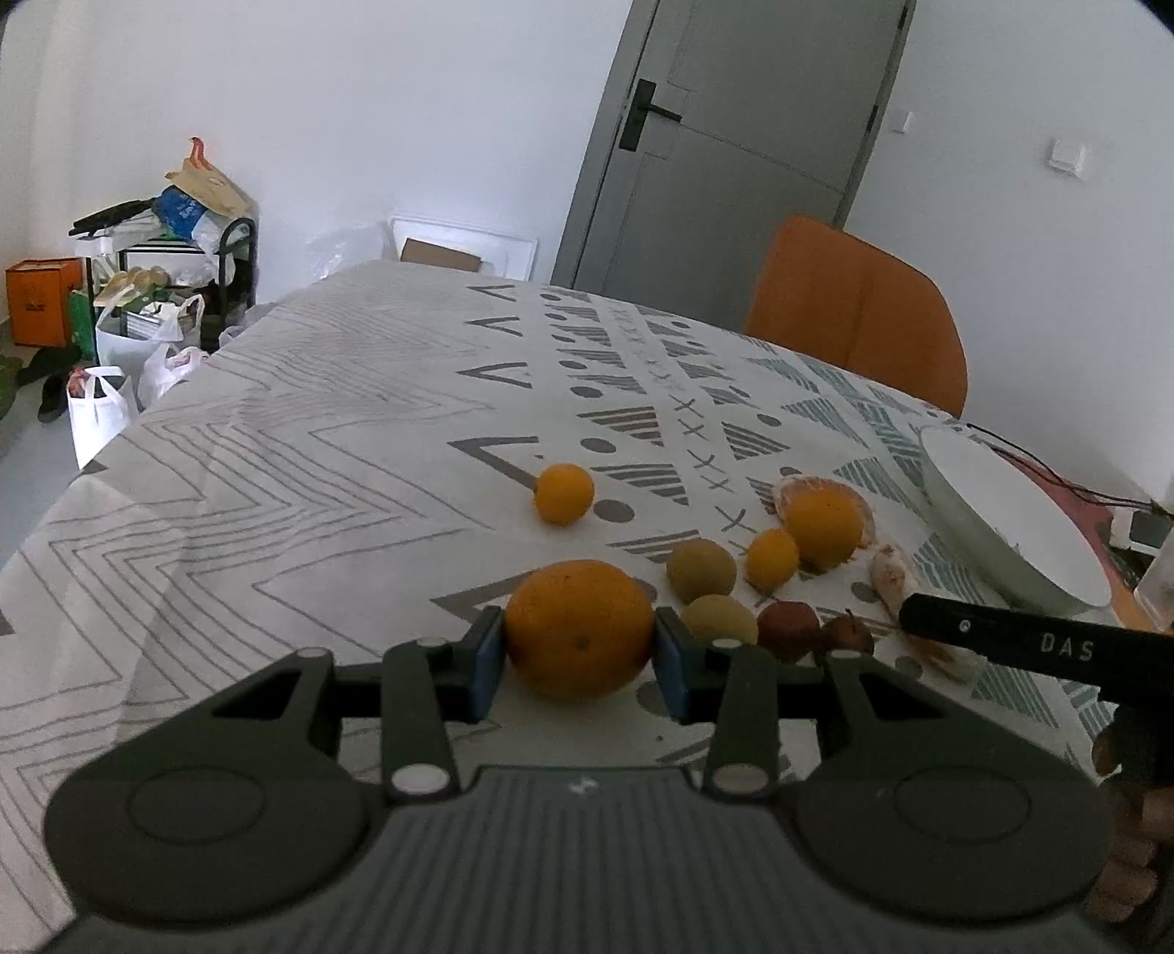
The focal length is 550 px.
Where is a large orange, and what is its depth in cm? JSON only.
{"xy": [580, 628], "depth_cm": 13.5}
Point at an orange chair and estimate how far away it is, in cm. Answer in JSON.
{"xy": [855, 316], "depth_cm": 80.5}
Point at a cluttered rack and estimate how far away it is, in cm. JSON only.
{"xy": [147, 294], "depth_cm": 117.8}
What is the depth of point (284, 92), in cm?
116.2
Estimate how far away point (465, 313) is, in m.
0.39
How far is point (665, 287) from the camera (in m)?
1.68
